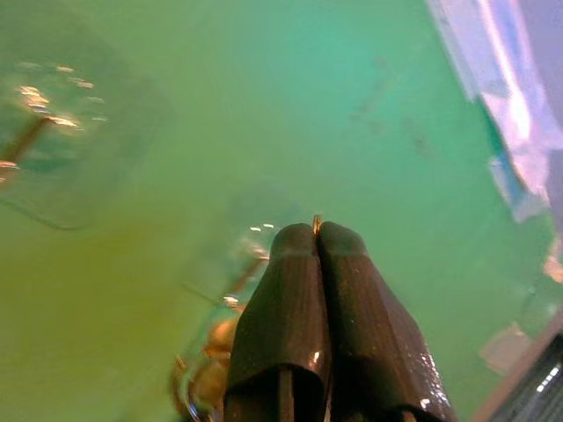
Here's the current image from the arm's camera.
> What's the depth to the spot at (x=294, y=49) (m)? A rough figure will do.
0.14 m.
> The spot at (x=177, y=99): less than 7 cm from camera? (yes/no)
No.
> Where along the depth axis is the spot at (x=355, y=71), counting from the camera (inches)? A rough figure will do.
6 in.
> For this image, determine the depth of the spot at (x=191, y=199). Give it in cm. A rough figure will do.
14 cm.
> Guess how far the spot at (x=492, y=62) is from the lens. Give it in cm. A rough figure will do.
20 cm.
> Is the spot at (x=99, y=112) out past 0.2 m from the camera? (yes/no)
No.
